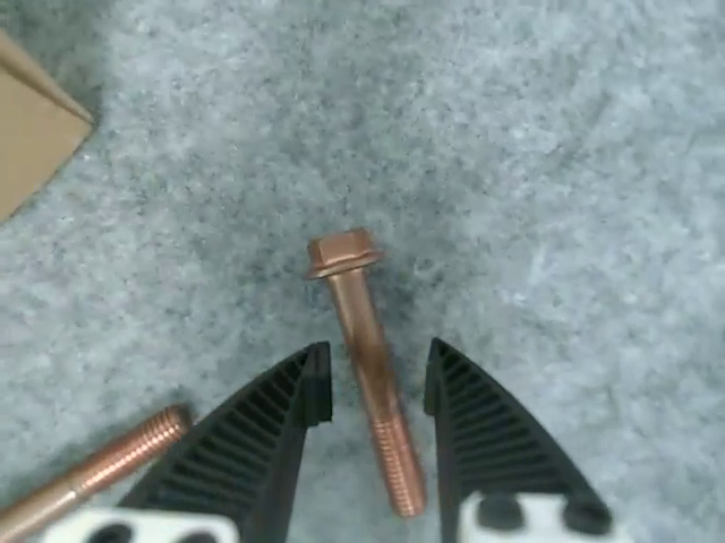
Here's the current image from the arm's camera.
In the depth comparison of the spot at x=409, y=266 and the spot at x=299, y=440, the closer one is the spot at x=299, y=440.
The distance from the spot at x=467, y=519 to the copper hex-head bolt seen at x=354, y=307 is 0.065 metres.
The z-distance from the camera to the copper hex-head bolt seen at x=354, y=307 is 0.128 metres.
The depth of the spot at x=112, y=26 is 0.140 metres.
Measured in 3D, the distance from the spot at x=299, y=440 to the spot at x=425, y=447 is 0.045 metres.
